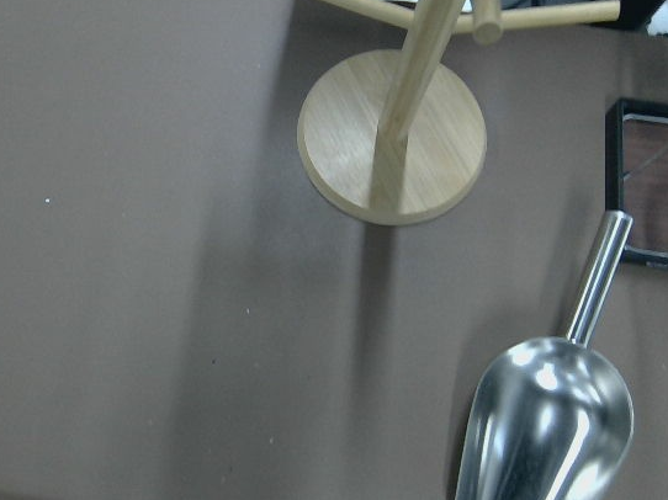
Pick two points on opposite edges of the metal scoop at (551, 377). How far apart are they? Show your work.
Physical size ≈ 8.6 cm
Edges: (488, 367), (628, 391)
Size in the image = √((628 - 488)² + (391 - 367)²) = 142 px
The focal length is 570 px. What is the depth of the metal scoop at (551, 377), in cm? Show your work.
Distance from the camera = focal length × physical size / size in the image = 570 × 8.6 / 142 = 34.5 cm
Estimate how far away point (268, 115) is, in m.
0.469
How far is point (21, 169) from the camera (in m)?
0.457
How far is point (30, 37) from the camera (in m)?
0.493
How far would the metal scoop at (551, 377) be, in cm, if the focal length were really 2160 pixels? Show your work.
Distance from the camera = focal length × physical size / size in the image = 2160 × 8.6 / 142 = 130.8 cm
